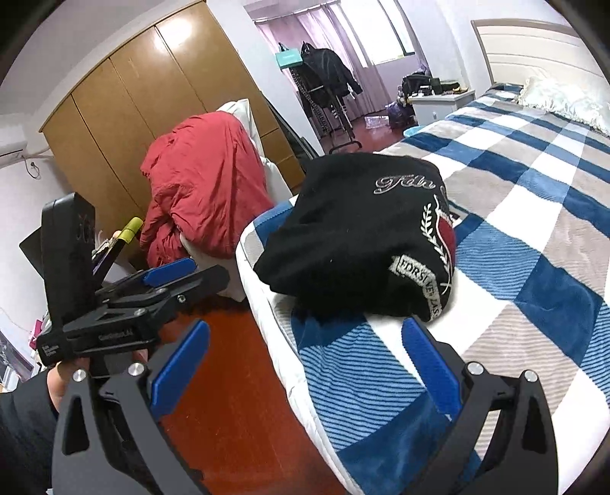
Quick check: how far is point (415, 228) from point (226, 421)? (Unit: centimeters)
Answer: approx. 102.4 centimeters
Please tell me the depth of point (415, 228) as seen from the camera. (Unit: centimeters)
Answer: approx. 25.7 centimeters
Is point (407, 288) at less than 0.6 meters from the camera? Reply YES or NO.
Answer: YES
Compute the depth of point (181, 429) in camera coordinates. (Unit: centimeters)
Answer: approx. 79.4 centimeters
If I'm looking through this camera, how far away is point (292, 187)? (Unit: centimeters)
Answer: approx. 195.1 centimeters
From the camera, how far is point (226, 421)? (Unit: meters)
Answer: approx. 0.782 meters
